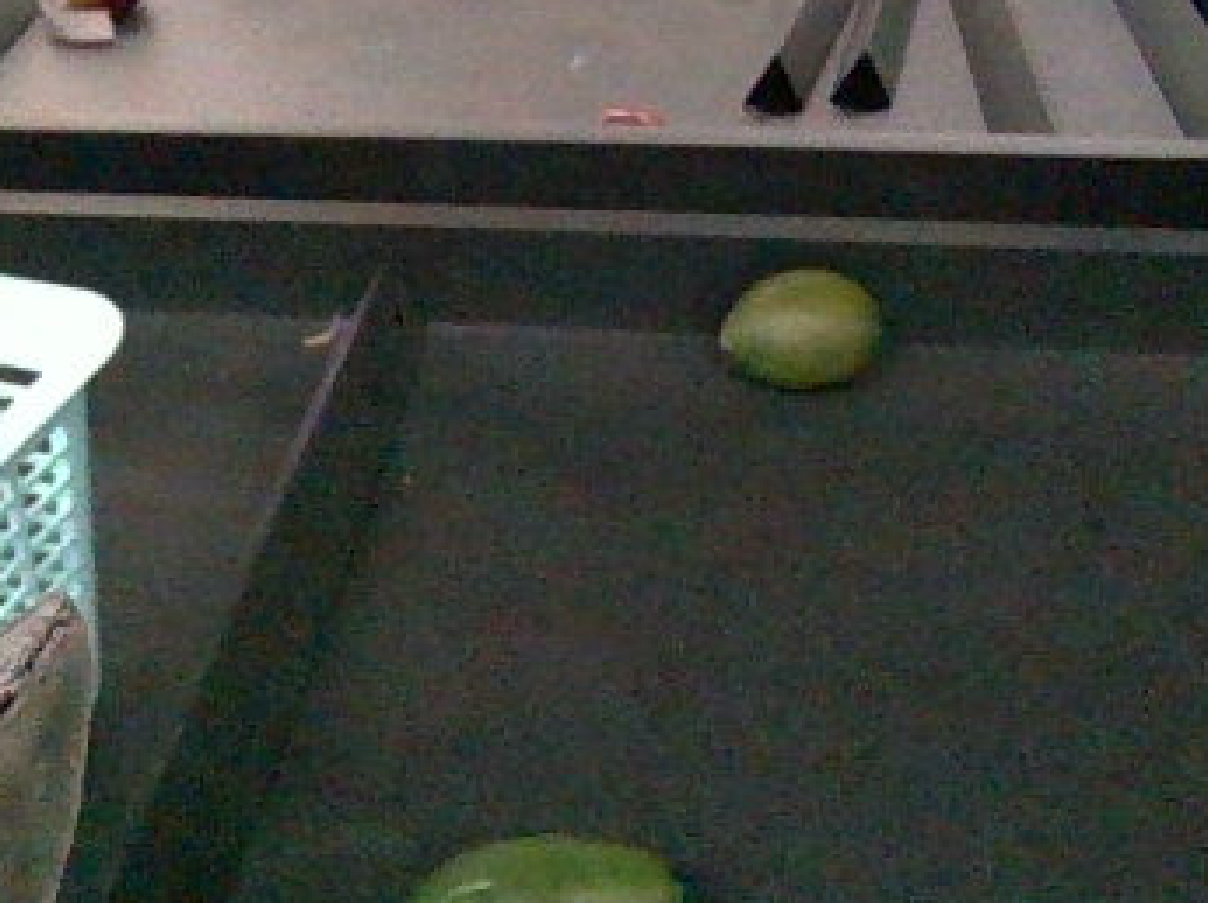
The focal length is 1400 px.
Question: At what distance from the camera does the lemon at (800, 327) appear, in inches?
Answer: 30.6 inches

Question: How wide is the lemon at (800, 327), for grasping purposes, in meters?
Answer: 0.088 meters

